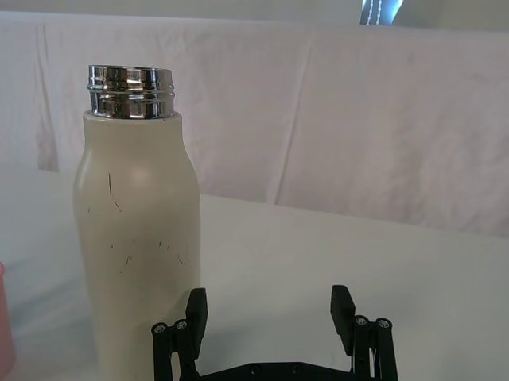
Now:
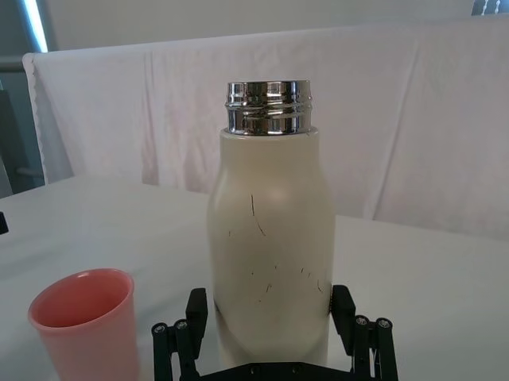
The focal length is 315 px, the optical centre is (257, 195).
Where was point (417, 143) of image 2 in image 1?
[311, 134]
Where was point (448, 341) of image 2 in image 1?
[319, 303]
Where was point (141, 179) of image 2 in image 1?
[37, 165]
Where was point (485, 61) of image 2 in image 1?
[363, 65]
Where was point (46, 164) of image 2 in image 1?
out of view
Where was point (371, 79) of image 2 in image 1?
[271, 73]
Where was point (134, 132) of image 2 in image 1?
[27, 113]
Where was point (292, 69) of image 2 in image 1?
[198, 57]
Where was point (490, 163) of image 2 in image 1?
[368, 153]
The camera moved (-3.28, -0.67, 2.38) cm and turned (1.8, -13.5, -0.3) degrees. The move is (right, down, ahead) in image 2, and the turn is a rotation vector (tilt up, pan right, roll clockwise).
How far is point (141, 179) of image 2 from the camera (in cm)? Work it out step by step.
In image 1: (37, 165)
Lens distortion: small
Corrected for the turn = (37, 165) rotated by (-1.8, 13.5, 0.3) degrees = (134, 177)
Shift in x = 134 − 141 = -7 px, too small to triangulate
Depth by eye ≈ 81.0 cm
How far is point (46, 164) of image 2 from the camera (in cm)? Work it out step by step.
In image 1: out of view, so can't triangulate
Depth by eye ≈ 89.1 cm
